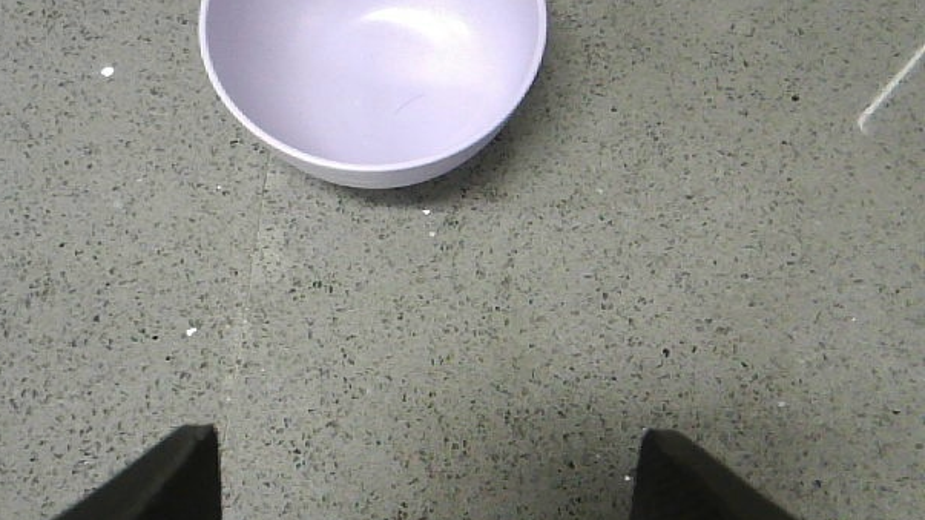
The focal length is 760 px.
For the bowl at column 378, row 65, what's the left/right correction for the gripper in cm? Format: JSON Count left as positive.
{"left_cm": 2.1}
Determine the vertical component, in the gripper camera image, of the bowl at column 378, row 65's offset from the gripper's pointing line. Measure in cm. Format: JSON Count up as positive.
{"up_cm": 4.4}
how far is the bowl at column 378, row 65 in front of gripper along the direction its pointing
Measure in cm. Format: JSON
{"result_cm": 25.6}
